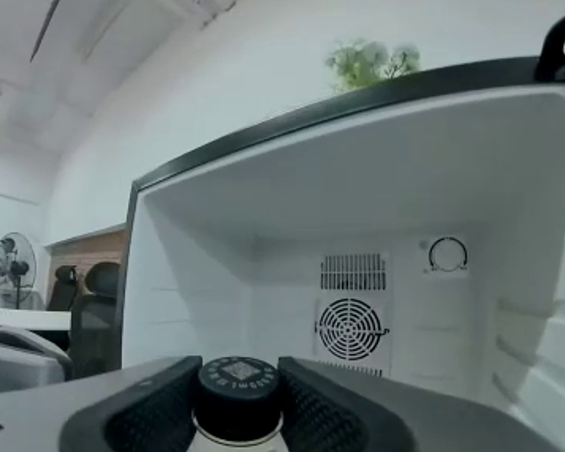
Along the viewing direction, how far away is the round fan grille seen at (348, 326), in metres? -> 0.30
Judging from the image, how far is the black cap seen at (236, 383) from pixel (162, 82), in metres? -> 1.88
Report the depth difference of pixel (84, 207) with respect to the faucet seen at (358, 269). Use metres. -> no faucet in view
